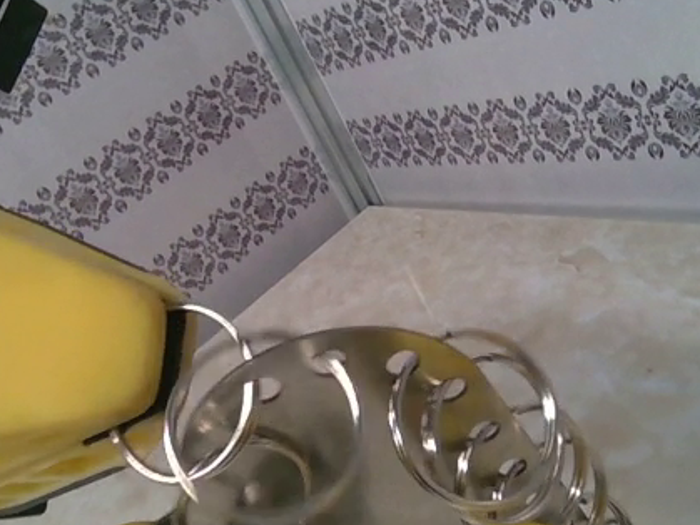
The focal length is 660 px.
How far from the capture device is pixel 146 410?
80mm

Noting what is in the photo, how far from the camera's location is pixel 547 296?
0.53 m

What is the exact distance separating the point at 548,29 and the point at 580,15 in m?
0.03

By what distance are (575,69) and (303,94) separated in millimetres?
377

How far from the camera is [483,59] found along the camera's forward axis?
0.63 meters

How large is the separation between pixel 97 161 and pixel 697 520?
2.137ft

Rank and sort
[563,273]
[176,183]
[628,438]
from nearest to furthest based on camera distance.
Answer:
[628,438] → [563,273] → [176,183]

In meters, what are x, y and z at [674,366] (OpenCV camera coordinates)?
(0.200, 0.065, 0.408)

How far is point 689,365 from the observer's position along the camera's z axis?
0.40 meters

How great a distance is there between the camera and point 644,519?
33.1 cm

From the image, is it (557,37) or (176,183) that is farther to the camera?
(176,183)

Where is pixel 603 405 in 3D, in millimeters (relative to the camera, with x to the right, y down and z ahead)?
(157, 89, 408)

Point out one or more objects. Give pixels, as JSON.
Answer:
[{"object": "plate", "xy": [343, 450]}]

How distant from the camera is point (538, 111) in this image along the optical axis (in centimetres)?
61.9

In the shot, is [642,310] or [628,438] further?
[642,310]

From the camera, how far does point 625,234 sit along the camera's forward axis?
0.55m

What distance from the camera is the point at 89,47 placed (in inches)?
27.90
